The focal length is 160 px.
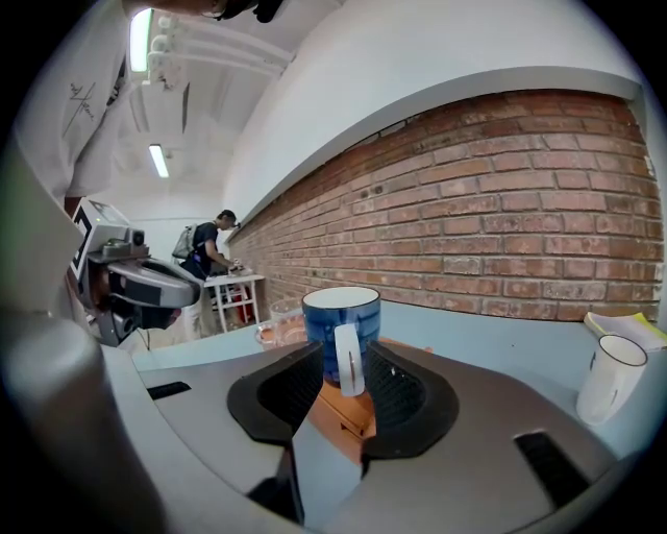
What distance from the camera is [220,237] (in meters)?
3.32

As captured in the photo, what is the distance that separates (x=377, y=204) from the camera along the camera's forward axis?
0.58 meters

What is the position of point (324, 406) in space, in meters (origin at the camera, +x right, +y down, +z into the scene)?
(-0.014, 0.126, 0.115)

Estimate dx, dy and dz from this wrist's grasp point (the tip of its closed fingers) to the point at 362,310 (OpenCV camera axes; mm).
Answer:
(24, -18, 18)

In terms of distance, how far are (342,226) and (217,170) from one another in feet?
12.33

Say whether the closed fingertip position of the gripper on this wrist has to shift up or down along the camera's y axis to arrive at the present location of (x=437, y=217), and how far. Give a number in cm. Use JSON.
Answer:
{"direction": "up", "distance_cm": 20.6}

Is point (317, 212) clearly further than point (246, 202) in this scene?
No

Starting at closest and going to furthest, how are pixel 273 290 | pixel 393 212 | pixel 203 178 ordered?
1. pixel 393 212
2. pixel 273 290
3. pixel 203 178

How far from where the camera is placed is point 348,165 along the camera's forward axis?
2.143 feet

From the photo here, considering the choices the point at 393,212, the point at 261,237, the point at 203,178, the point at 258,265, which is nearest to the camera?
the point at 393,212

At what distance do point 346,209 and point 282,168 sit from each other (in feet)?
1.73

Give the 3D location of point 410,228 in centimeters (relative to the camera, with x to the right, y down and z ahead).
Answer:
(23.5, -12.8, 50.1)

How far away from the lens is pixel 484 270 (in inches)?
13.90

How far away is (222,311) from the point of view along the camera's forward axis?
130.7 cm

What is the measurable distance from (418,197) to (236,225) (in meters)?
1.95

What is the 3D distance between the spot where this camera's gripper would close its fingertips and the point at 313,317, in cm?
3.1

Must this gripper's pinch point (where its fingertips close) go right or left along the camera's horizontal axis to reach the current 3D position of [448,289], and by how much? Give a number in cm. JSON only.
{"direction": "right", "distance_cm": 34.0}

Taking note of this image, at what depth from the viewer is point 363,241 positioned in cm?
64.7

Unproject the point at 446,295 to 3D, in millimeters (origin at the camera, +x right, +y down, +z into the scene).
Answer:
(330, 90, 435)

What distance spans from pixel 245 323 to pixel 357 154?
2209 mm

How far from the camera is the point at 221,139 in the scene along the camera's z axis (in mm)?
1862

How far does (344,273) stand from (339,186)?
16.66 inches

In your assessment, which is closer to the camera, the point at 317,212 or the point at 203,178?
the point at 317,212

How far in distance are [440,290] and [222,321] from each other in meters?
1.77

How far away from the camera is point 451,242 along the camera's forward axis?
0.41 metres

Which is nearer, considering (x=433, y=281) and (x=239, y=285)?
(x=433, y=281)

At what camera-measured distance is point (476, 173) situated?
32.8 cm
